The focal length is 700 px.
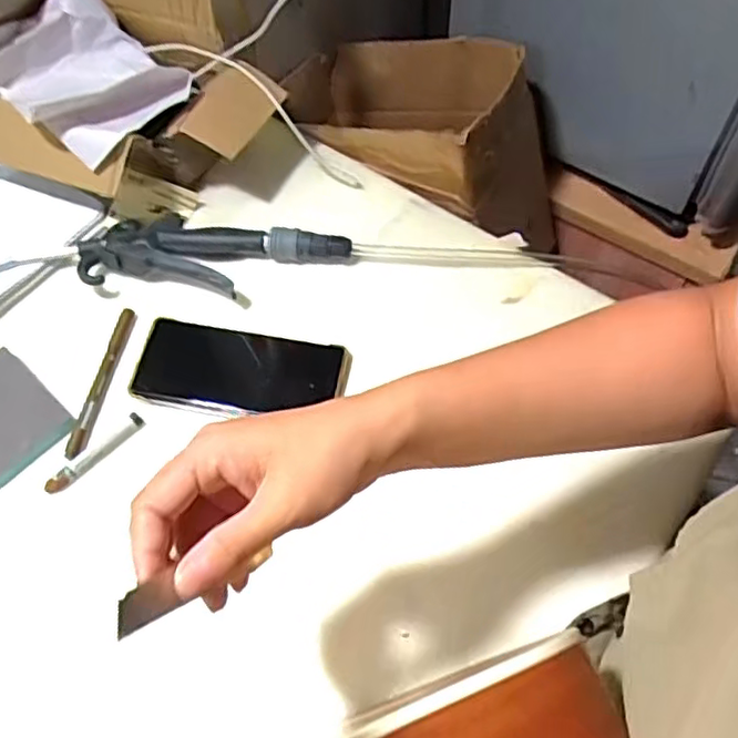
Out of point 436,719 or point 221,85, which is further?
point 221,85

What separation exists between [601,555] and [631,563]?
0.02m

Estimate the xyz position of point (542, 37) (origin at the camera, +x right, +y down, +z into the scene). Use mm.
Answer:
(222, -425, 901)

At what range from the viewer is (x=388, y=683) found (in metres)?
0.45

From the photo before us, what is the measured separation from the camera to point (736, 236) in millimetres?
766

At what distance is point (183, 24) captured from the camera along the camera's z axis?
0.64 metres

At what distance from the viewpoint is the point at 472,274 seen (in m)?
0.61

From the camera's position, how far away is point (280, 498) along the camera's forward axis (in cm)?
29.4

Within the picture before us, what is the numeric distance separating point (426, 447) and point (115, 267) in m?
0.40

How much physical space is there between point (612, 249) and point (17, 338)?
2.069 feet

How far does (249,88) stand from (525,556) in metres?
0.45

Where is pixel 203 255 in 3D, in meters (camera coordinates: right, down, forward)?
(-0.145, -0.100, 0.618)

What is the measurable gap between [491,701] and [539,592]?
0.700 feet

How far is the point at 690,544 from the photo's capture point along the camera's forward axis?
0.872 ft

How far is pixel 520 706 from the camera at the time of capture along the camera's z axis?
27.8 cm

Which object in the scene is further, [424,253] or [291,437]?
[424,253]

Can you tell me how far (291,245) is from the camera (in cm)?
62.1

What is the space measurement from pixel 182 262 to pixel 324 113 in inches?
15.32

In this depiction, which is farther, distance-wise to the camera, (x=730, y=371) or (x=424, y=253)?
(x=424, y=253)

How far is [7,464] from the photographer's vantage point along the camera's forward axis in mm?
533

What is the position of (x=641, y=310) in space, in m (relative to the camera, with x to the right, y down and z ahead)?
(0.137, -0.029, 0.355)

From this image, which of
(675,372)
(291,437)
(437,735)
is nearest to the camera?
(437,735)

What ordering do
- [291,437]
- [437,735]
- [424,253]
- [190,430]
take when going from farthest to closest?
1. [424,253]
2. [190,430]
3. [291,437]
4. [437,735]
